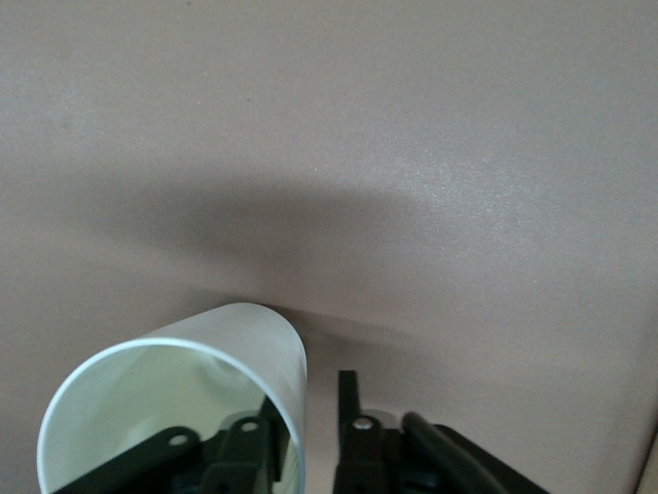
Q1. Is the cup wall seen at (x=246, y=340) nearer the camera than the spot at pixel (x=345, y=15), or is it the reverse? Tell me briefly.
A1. The cup wall seen at (x=246, y=340) is the nearer one.

Q2. Has the spot at pixel (x=119, y=403) got more than 7 cm of space between it and the camera? Yes or no?
A2. Yes.

Q3. What's the straight distance from the cup wall seen at (x=246, y=340) over to the spot at pixel (x=540, y=216)? No need to be exact. Tell me briefly.
A3. About 14 cm apart.

Q4. how far away is the spot at pixel (x=119, y=403) from the spot at pixel (x=622, y=310)
No need to be exact. Tell me briefly.
A4. They're about 21 cm apart.

Q5. Give me the direct distance from the spot at pixel (x=345, y=15) to the spot at pixel (x=234, y=80). No need to be exact. Tell me briefly.
A5. ~6 cm

Q6. Give me the range from the camera to the spot at pixel (x=622, y=310). No need to be exact. Tell me briefly.
A6. I'd say 18 cm.

